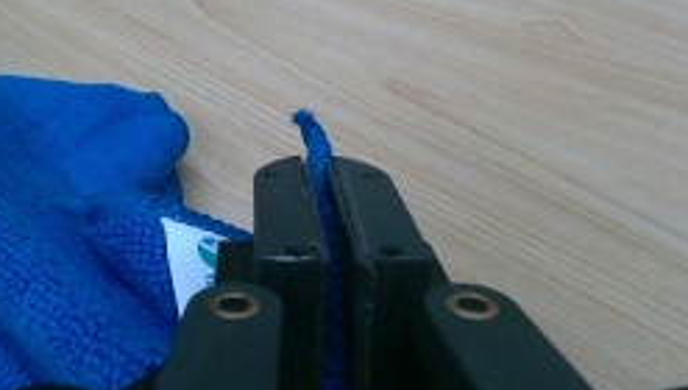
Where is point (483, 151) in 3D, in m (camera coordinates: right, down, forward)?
(0.044, -0.014, 0.201)

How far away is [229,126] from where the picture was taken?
0.204 metres

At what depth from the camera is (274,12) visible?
240mm

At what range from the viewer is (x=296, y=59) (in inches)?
8.83

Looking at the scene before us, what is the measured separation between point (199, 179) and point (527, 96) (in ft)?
0.379

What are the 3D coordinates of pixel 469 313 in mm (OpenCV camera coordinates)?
(14, 13, 71)

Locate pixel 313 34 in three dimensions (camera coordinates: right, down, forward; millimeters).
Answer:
(-12, -62, 233)

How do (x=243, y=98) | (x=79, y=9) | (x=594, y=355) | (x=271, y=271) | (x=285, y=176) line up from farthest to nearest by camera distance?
(x=79, y=9) > (x=243, y=98) > (x=594, y=355) > (x=285, y=176) > (x=271, y=271)

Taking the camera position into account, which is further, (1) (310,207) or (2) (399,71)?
(2) (399,71)

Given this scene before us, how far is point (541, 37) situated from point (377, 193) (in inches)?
6.56

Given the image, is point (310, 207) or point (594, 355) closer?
point (310, 207)

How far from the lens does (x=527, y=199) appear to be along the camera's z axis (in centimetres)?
19.1

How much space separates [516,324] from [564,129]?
0.152 m

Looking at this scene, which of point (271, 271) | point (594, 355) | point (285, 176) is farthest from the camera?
point (594, 355)

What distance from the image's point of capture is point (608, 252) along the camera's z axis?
0.595 ft

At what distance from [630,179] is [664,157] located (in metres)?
0.015

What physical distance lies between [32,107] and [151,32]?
6.4 centimetres

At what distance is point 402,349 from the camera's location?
79 mm

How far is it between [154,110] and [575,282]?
0.133 m

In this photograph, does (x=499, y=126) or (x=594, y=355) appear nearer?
(x=594, y=355)

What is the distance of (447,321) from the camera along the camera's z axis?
0.069 meters

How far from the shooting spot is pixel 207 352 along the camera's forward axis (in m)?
0.061

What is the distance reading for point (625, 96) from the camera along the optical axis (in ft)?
0.714
